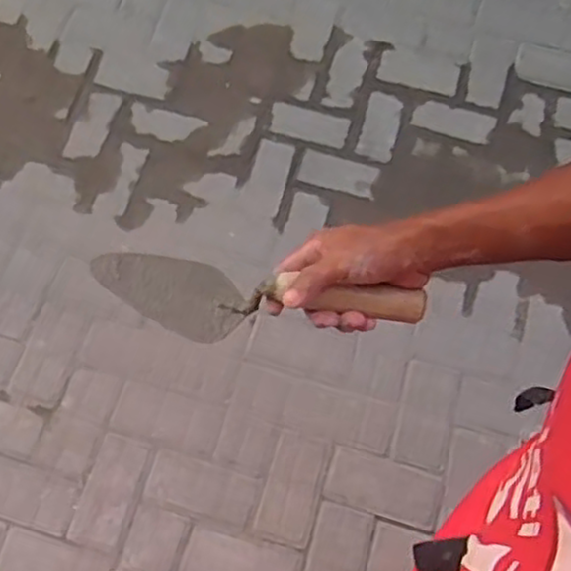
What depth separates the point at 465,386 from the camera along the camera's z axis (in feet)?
4.66

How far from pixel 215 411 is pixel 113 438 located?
0.19 metres

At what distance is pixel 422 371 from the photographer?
1429mm

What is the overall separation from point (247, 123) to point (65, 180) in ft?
1.33

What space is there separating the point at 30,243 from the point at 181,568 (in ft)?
2.30

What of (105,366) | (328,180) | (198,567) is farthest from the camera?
(328,180)

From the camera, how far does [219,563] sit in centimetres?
126.5

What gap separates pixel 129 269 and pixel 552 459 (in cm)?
38.4

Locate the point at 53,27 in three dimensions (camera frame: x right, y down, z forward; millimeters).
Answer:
(-528, -588, 1701)

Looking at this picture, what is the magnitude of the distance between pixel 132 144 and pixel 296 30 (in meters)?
0.45

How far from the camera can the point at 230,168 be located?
5.167 feet

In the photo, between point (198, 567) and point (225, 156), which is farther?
point (225, 156)

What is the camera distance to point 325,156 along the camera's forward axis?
1.60 metres

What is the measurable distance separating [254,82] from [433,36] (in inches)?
16.23

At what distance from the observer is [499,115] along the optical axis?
163.9cm

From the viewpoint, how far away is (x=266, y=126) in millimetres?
1625

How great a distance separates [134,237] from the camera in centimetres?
153.7

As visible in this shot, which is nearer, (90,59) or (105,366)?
(105,366)

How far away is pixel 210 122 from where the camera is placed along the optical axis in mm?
1640

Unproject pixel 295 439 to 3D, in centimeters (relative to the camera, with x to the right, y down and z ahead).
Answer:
(1.9, 27.9, 136.7)

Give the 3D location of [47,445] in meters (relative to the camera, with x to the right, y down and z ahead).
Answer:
(-0.430, 0.289, 1.343)

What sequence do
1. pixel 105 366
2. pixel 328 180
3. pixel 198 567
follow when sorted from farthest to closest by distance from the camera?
pixel 328 180, pixel 105 366, pixel 198 567

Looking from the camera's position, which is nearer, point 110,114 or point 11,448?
point 11,448
